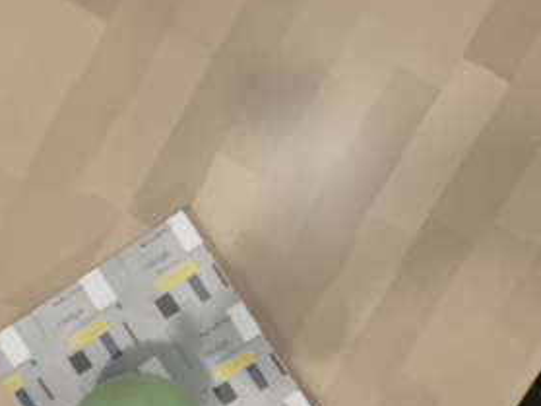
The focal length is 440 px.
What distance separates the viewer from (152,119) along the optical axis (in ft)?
0.811

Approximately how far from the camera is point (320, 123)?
25.9cm

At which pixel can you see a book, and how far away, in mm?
(235, 387), 215 mm

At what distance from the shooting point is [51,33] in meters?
0.245

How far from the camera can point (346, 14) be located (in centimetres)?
26.7

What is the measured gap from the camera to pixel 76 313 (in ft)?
0.684

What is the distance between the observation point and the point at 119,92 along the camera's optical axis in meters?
0.246

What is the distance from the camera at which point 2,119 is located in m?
0.236

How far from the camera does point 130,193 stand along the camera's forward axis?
9.48 inches

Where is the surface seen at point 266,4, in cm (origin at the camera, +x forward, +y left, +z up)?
(26.2, 0.8, 10.1)
